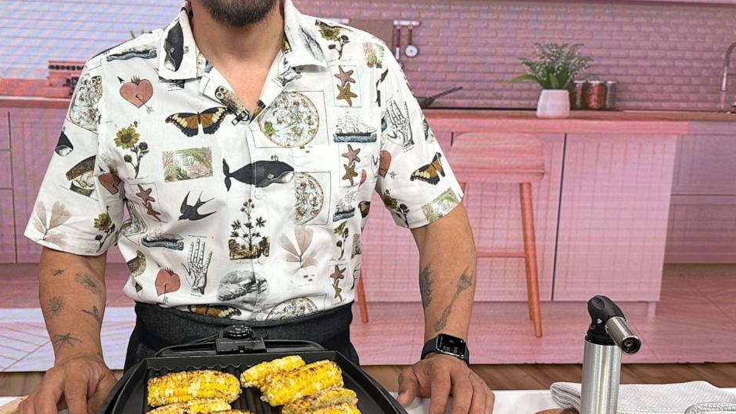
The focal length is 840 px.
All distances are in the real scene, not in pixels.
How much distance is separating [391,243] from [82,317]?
7.41 feet

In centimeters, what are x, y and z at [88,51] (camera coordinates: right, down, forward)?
(-108, -60, 322)

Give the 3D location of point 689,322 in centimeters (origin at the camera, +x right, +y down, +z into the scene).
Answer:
(143, 52, 381)

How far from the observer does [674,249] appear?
3.81m

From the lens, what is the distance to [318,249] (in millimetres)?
1572

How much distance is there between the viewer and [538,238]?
3719 mm

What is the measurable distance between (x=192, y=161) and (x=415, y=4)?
8.24 feet

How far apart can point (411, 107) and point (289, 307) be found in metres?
0.47

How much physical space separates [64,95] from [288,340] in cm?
236

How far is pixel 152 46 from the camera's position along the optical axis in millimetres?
1572

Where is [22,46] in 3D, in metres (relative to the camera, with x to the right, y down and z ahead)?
(-1.31, -0.60, 3.16)

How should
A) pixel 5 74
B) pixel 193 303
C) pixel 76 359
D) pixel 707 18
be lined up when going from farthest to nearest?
pixel 707 18 > pixel 5 74 > pixel 193 303 > pixel 76 359

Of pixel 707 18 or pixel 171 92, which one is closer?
pixel 171 92

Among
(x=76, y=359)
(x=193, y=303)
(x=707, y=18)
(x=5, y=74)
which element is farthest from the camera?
(x=707, y=18)

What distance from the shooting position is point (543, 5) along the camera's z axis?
364 cm

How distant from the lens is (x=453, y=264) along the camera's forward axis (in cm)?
164

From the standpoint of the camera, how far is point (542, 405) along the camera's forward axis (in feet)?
4.16

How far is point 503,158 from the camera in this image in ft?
11.7

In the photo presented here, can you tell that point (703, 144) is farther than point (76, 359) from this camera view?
Yes

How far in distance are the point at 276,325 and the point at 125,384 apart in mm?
535

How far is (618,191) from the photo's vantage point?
3718 mm

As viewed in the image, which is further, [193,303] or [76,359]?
[193,303]

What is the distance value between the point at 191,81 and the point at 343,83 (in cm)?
29
